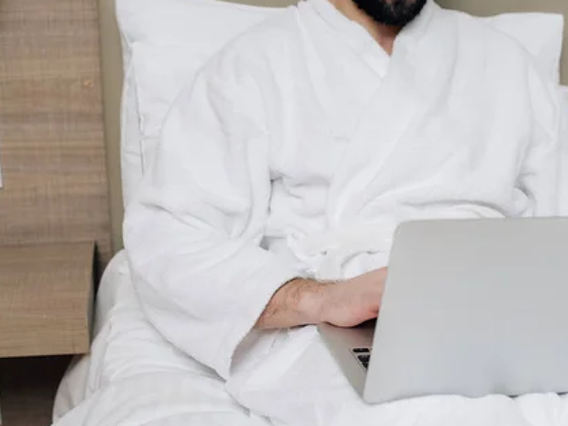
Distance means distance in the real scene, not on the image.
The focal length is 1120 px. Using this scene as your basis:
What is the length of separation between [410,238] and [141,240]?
23.6 inches

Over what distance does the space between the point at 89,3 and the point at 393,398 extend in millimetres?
961

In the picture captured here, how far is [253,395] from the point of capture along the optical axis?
136 centimetres

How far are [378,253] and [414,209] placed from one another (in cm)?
14

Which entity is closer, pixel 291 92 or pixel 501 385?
pixel 501 385

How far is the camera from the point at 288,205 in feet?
5.46

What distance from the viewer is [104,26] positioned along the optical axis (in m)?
1.88

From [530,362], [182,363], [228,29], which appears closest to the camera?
[530,362]

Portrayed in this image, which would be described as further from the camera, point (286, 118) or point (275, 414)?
point (286, 118)

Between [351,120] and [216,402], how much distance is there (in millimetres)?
473

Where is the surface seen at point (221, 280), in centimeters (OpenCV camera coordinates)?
(-8, 9, 148)

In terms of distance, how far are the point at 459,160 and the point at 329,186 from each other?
19 cm

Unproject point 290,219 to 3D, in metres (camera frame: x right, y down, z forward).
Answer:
(0.01, 0.01, 1.66)

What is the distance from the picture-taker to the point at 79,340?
1633 millimetres

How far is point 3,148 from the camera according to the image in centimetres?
188

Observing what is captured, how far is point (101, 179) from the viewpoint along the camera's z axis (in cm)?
192

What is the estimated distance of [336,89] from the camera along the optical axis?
5.41 feet

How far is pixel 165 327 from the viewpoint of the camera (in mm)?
1557

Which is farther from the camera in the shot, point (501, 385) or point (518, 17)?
point (518, 17)

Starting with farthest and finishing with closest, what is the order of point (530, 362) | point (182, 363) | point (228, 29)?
point (228, 29), point (182, 363), point (530, 362)

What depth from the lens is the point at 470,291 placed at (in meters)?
1.12

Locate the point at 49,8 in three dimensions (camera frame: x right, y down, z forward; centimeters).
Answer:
(-38, -33, 184)

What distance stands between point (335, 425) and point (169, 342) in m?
0.42
